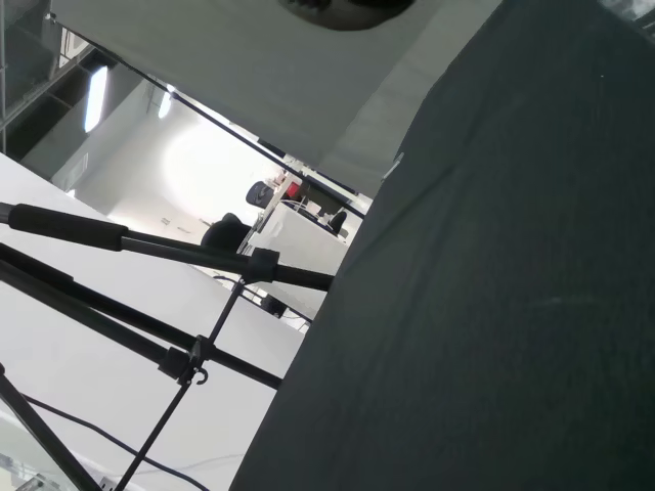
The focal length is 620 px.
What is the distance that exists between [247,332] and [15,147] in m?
4.886

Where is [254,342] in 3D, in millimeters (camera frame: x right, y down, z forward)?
(-284, 359, 2340)

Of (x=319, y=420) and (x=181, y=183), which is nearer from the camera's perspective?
(x=319, y=420)

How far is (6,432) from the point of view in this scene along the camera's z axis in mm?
1450

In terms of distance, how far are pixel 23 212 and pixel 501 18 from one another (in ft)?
1.867

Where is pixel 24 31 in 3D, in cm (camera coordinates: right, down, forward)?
(-271.8, -191.9, 560.1)

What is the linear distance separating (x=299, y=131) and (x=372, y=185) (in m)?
0.345

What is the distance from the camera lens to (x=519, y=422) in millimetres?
208

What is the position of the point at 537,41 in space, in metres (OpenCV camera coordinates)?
(0.155, -0.154, 0.472)

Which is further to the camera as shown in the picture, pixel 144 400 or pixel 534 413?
pixel 144 400

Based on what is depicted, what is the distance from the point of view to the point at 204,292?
2140 millimetres

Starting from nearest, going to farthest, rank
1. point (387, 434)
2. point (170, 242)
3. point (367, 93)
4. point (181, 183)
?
point (387, 434), point (170, 242), point (367, 93), point (181, 183)

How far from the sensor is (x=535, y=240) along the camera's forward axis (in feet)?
0.905

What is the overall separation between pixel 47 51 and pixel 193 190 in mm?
1916

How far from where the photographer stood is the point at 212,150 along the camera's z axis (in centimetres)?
676.4

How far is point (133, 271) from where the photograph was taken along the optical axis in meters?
2.025

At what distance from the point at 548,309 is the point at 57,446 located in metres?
0.611

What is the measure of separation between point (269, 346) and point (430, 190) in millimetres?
1950

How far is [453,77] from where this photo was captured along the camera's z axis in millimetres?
714

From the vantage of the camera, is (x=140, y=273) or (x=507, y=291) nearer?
(x=507, y=291)

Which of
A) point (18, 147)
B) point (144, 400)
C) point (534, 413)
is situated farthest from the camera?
point (18, 147)

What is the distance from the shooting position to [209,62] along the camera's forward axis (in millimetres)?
2001

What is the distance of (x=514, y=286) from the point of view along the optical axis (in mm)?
268
